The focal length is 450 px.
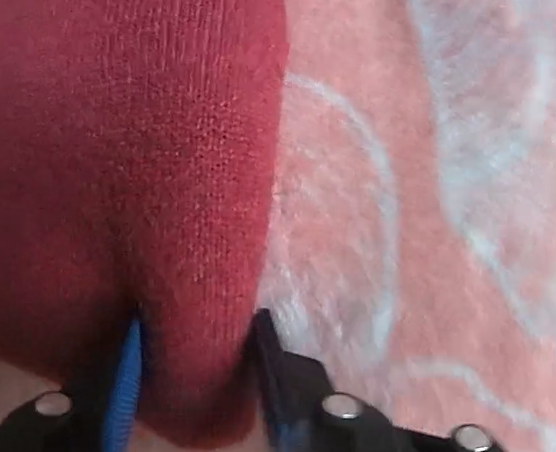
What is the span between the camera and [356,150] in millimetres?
131

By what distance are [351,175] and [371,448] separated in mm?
80

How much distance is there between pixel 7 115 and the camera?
13.0 centimetres

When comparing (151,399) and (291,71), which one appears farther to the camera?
(291,71)

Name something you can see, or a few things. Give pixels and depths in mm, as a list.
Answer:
- maroon knitted sweater (126,68): 109 mm
- pink patterned blanket (523,104): 112 mm

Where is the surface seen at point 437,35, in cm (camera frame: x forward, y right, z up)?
(12.7, 5.3, 5.9)

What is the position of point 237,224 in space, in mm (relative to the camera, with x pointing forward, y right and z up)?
(108, -10, 0)

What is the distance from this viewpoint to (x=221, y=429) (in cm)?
11.1

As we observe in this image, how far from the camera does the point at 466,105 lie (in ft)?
0.392

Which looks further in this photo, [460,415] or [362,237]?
[362,237]

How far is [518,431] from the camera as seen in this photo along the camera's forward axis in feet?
0.318

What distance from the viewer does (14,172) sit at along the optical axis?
0.128m

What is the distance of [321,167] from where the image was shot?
0.129 metres

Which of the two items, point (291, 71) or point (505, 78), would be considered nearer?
point (505, 78)

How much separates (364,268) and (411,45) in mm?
72

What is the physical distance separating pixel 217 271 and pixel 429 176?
6.5 cm

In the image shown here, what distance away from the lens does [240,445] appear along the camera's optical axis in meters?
0.127

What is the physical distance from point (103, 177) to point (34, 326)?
0.191 ft
